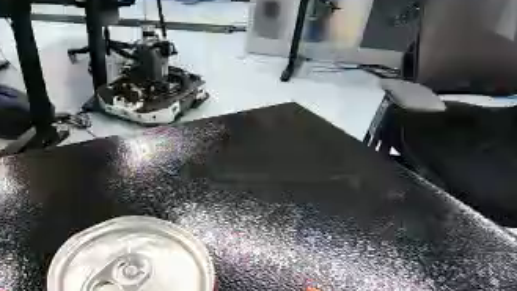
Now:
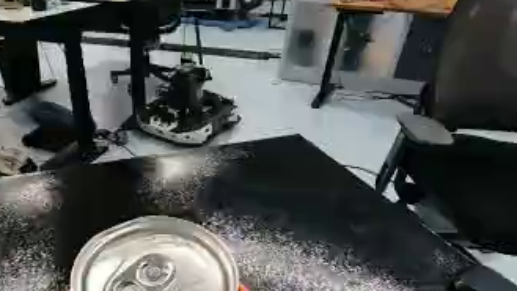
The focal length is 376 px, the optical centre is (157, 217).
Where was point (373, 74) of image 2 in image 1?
[340, 44]
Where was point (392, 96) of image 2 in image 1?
[360, 66]
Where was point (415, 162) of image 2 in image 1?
[402, 132]
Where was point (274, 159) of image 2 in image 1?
[268, 134]
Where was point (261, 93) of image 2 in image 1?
[228, 68]
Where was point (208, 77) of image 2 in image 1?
[173, 52]
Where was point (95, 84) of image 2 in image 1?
[50, 63]
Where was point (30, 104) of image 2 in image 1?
out of view
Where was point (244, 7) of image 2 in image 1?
out of view
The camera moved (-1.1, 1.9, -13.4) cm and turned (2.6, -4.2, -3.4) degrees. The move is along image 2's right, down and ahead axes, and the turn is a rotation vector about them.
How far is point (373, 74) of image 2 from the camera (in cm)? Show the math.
Same point in image 1: (340, 44)
Lens distortion: small
Without the rotation = (340, 44) rotated by (-2.6, 4.2, 3.4) degrees = (381, 70)
Parallax in x = 381 - 373 = 8 px, too small to triangulate
Estimated depth ≈ 307.0 cm
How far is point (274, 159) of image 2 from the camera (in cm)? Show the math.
Same point in image 1: (268, 134)
Lens distortion: small
Without the rotation = (268, 134) rotated by (-2.6, 4.2, 3.4) degrees = (302, 158)
Parallax in x = 302 - 274 = 28 px
Pixels from centre = 302 - 157 = 145 px
Depth = (focal length × move right - pixels from centre × move ahead) / parallax = (376 × (-1.1) - 145 × (-13.4)) / 28 = (-413.6 - (-1943)) / 28 = 1529.4 / 28 = 54.6 cm
